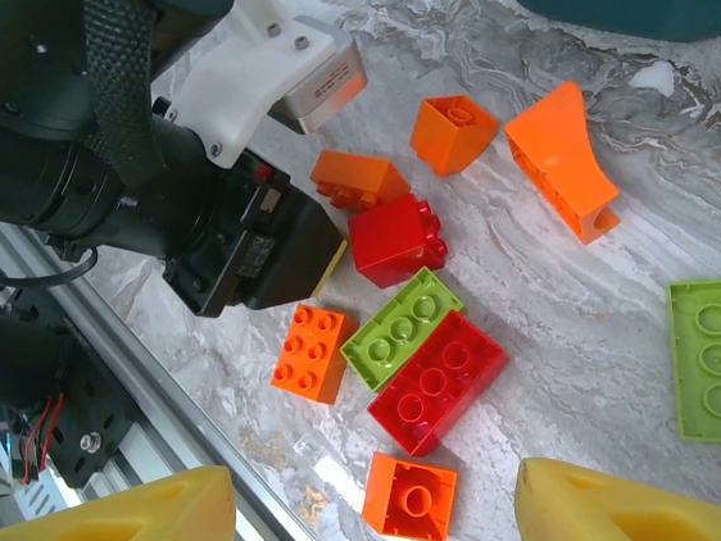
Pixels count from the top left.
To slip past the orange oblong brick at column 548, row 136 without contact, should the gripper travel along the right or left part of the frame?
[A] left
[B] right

[A] left

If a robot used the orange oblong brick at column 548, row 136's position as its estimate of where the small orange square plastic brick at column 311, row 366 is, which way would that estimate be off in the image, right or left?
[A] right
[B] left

[A] right

